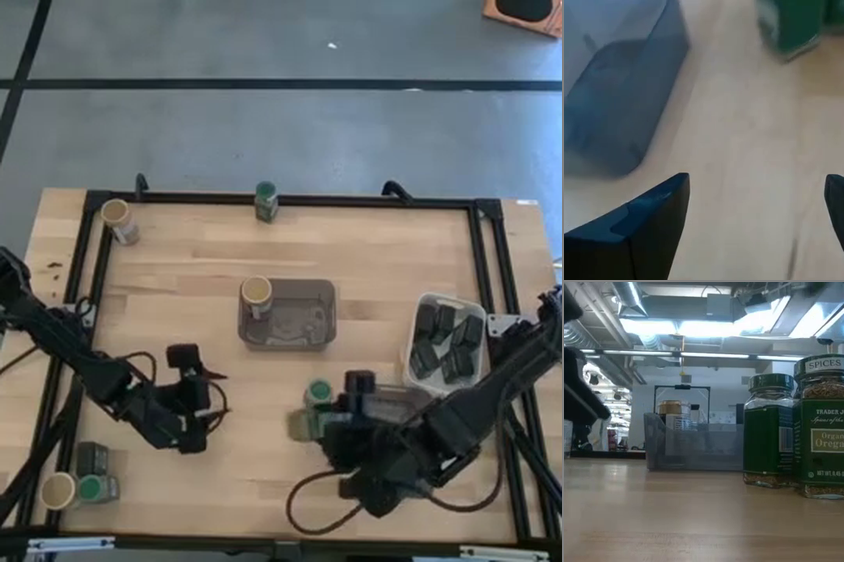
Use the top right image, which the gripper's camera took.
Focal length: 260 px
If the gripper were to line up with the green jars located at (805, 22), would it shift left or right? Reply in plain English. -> With respect to the fingers, the green jars located at (805, 22) are located on the right.
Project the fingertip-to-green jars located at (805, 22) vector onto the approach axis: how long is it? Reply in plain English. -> The forward offset of the green jars located at (805, 22) from the gripper's fingertips along the gripper's pointing direction is 143mm.
